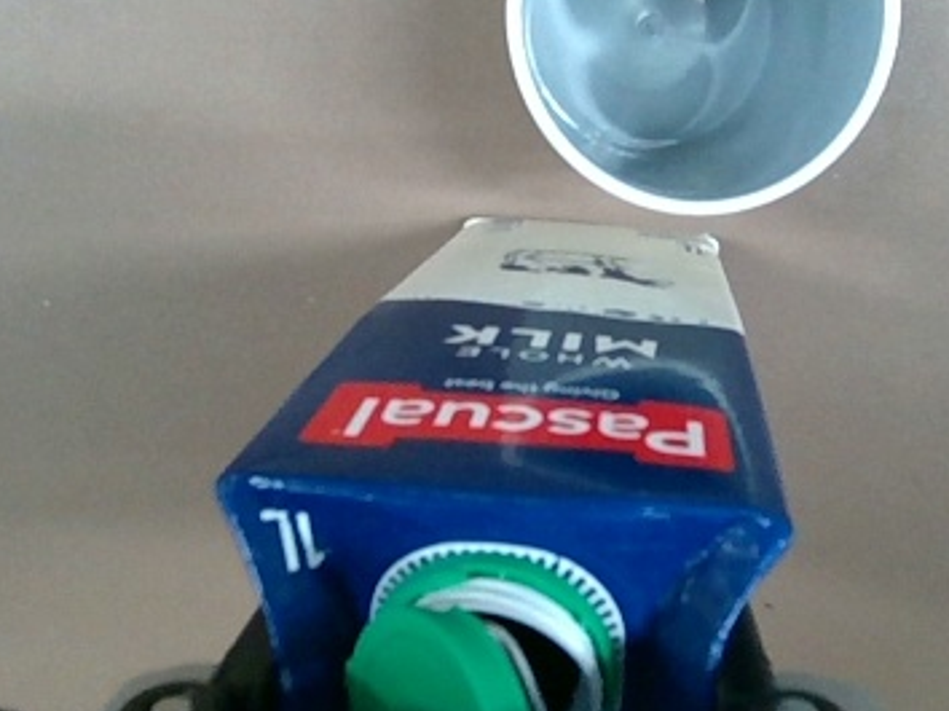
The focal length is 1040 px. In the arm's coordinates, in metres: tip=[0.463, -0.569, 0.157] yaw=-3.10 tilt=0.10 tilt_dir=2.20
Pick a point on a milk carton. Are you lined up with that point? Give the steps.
Milk carton: pixel (516, 495)
Going straight down, the gripper lands at: (511, 654)
Gap right in the image: about 0.003 m
Gap up in the image: about 0.045 m
Image right, in the arm's axes = (cos(yaw), sin(yaw)) = (cos(-3.10), sin(-3.10)) = (-0.999, -0.042)
Image up, in the arm's axes = (-sin(yaw), cos(yaw)) = (0.042, -0.999)
Move = gap right * image right + gap up * image up = 0.003 * (-0.999, -0.042) + 0.045 * (0.042, -0.999) = (-0.001, -0.045) m
Target = tip + move = (0.463, -0.569) + (-0.001, -0.045) = (0.462, -0.614) m
Distance to move = sqrt((-0.001)^2 + (-0.045)^2) = 0.045 m
Lined up (within 0.02 m)? 0.045 >= 0.02, so no
